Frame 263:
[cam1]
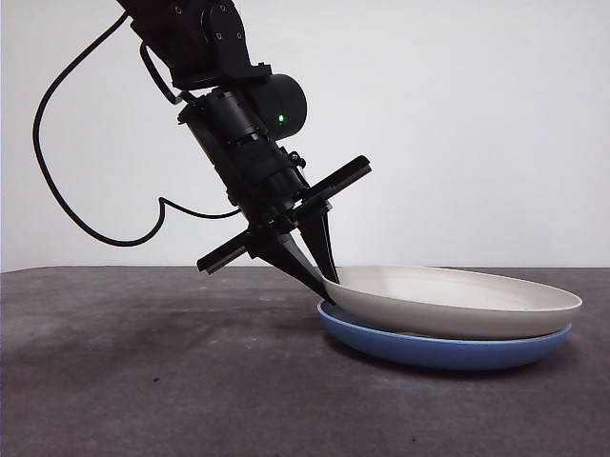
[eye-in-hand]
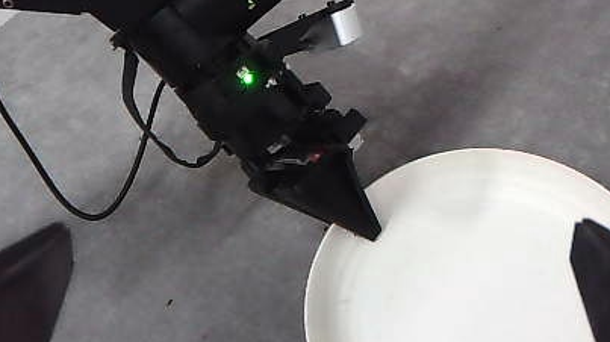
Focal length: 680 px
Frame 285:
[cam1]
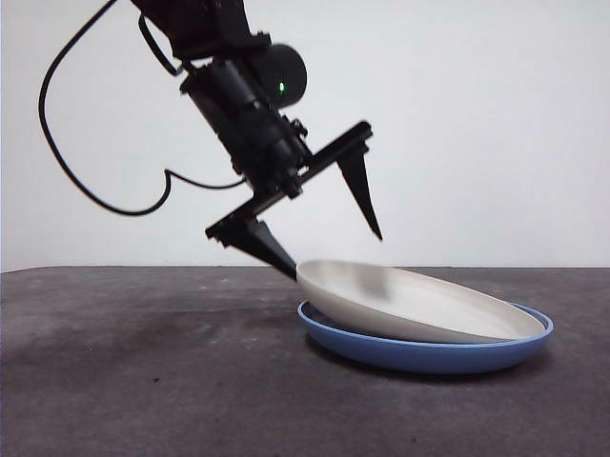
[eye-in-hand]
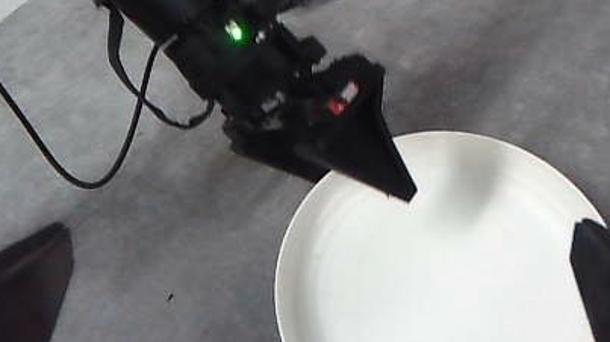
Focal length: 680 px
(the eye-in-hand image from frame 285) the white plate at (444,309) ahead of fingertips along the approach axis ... 0.23 meters
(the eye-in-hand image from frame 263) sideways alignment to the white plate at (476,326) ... 0.09 meters right
